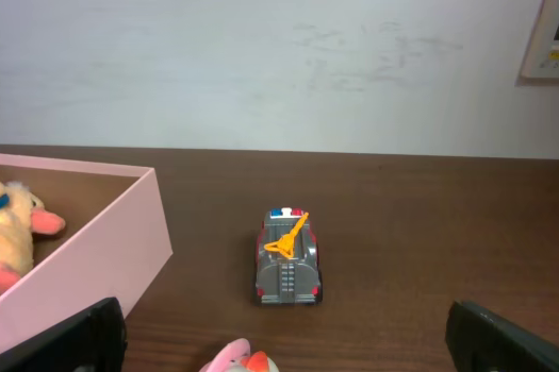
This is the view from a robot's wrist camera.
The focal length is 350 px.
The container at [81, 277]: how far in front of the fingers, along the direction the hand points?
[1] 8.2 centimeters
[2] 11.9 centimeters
[2]
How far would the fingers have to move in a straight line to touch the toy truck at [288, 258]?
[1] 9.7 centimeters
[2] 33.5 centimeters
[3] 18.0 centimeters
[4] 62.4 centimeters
[3]
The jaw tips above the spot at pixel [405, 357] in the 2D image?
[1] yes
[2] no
[1]
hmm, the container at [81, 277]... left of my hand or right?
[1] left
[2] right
[1]
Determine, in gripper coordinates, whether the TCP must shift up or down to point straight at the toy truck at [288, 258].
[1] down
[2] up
[1]
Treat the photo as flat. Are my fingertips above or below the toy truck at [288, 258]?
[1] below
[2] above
[1]
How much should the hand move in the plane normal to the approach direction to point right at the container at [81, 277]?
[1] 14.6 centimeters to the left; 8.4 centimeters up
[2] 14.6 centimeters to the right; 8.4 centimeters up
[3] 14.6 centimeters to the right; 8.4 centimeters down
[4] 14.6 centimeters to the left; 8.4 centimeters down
[4]
